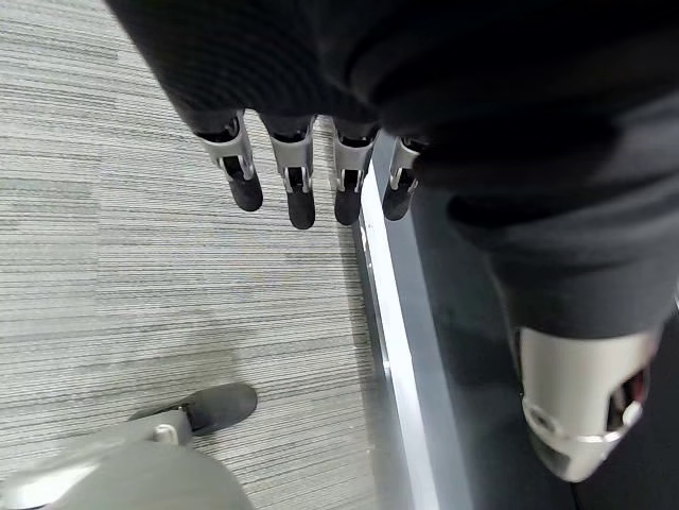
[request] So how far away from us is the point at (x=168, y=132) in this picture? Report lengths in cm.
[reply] about 57.8 cm
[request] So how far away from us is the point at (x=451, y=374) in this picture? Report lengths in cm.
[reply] about 50.2 cm
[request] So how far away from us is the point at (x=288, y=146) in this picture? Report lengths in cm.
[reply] about 13.4 cm
